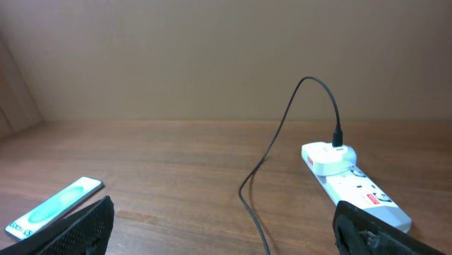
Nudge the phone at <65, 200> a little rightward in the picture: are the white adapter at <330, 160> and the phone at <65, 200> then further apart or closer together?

Closer together

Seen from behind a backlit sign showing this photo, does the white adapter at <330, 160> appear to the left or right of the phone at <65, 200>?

Left

